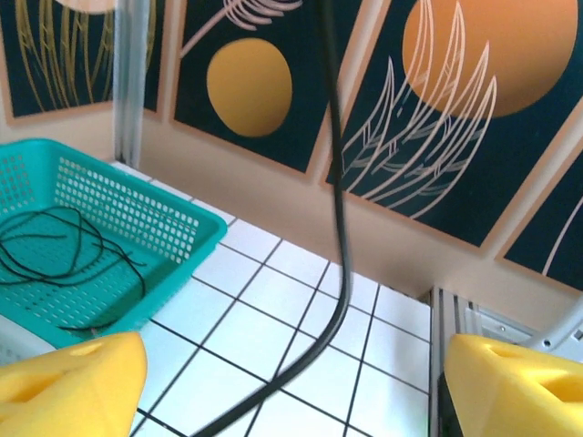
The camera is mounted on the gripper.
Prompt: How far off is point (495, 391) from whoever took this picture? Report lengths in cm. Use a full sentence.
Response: From where the picture was taken, point (495, 391) is about 7.4 cm away.

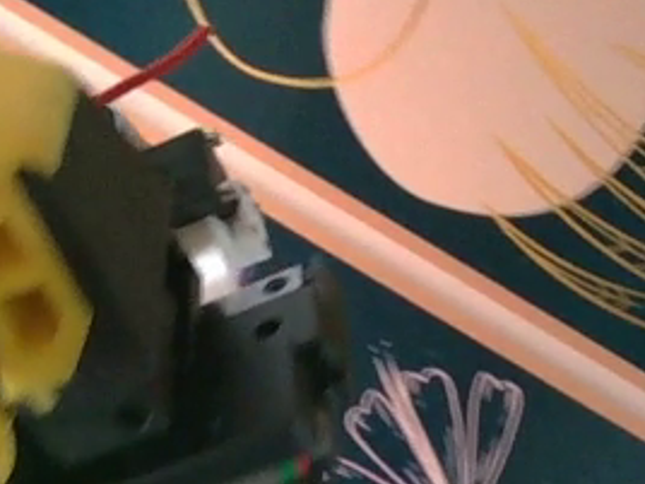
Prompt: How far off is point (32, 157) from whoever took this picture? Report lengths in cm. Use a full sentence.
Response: From where the picture was taken, point (32, 157) is about 14.8 cm away.

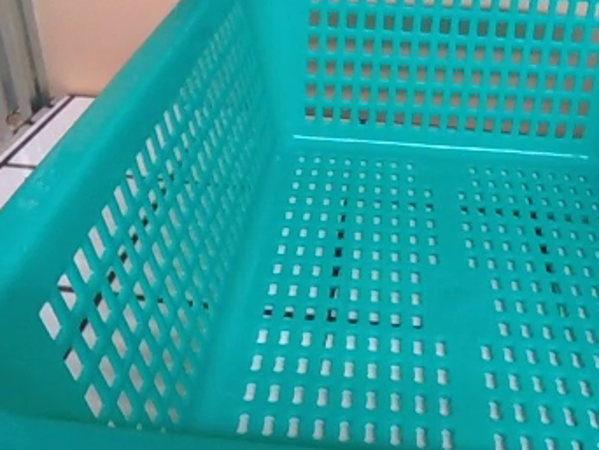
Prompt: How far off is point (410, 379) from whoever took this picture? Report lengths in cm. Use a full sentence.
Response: From where the picture was taken, point (410, 379) is about 25.8 cm away.

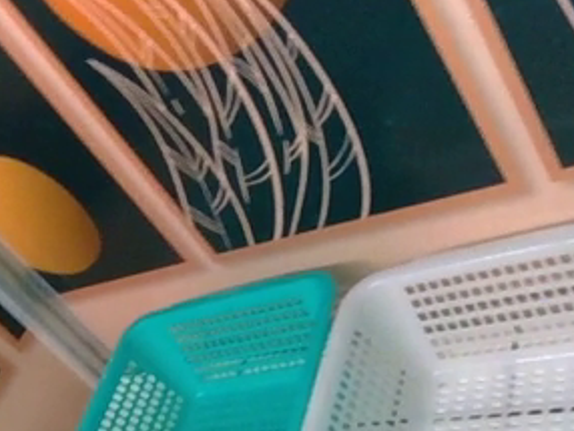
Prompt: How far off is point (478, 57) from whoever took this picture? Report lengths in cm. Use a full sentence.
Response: From where the picture was taken, point (478, 57) is about 59.8 cm away.

